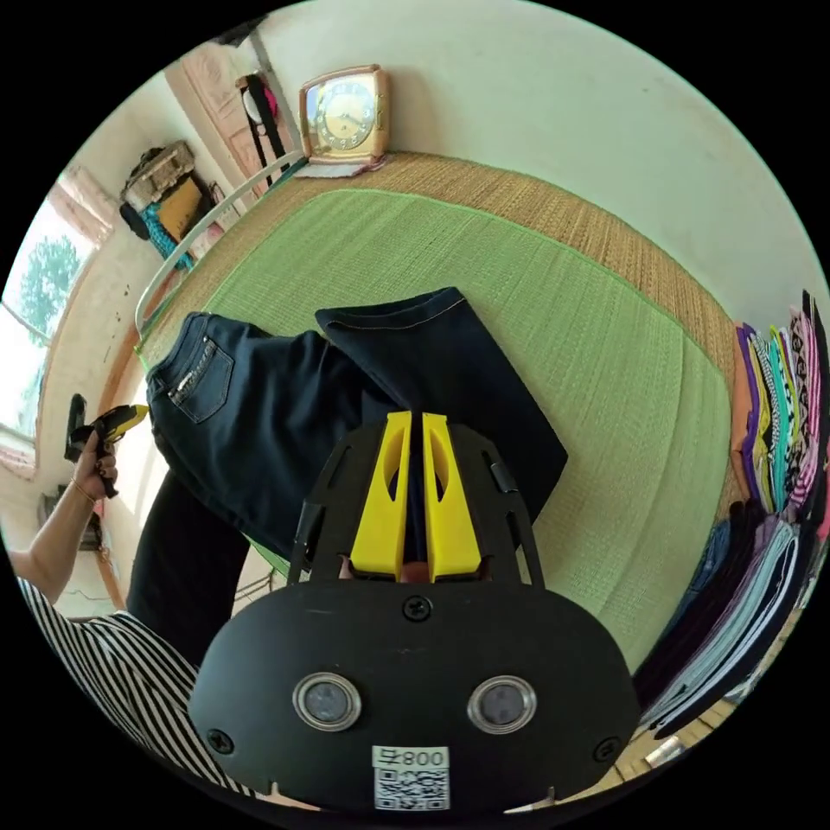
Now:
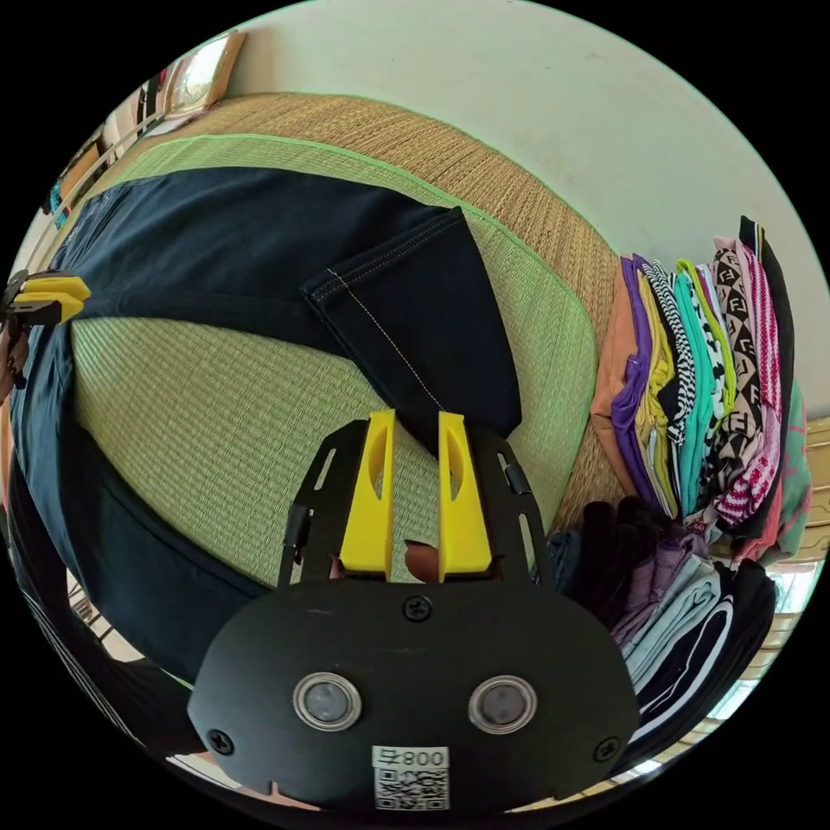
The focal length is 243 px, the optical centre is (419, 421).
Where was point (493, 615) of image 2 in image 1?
on the gripper
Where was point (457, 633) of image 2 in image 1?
on the gripper
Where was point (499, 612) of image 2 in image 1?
on the gripper
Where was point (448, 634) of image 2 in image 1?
on the gripper
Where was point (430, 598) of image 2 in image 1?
on the gripper
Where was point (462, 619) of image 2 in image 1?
on the gripper
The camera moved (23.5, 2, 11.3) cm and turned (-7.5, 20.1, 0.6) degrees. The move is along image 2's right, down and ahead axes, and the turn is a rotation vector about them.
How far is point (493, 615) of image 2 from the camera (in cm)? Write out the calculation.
Match in image 1: it moves with the camera, so can't triangulate
Depth by eye ≈ 4.3 cm
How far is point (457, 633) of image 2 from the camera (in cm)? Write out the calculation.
Match in image 1: it moves with the camera, so can't triangulate
Depth by eye ≈ 4.0 cm
